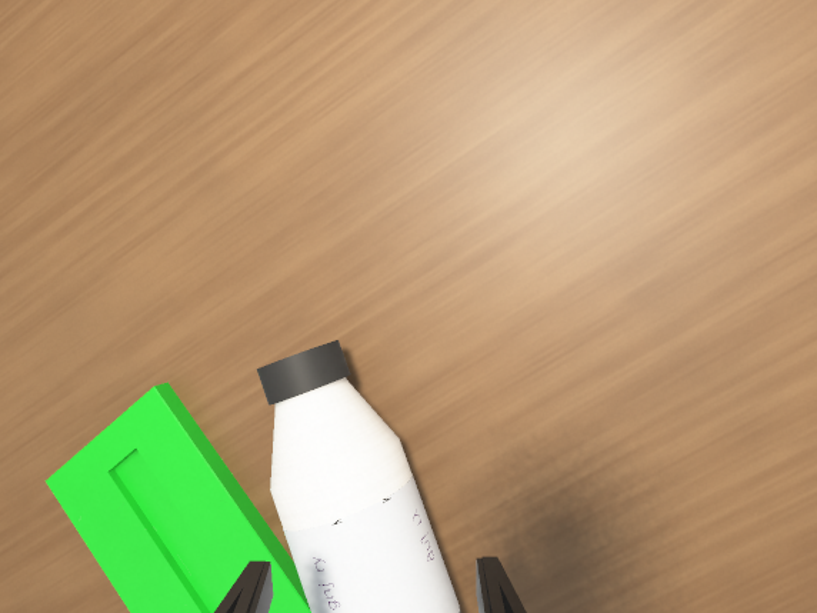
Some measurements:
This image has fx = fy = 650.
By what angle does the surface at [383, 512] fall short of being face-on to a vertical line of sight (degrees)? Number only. 46
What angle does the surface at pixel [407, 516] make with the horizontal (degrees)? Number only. 68
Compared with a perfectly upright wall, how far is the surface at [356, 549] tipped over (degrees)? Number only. 73
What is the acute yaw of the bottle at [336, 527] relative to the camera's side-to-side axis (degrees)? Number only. 69
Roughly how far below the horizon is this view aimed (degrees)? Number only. 77
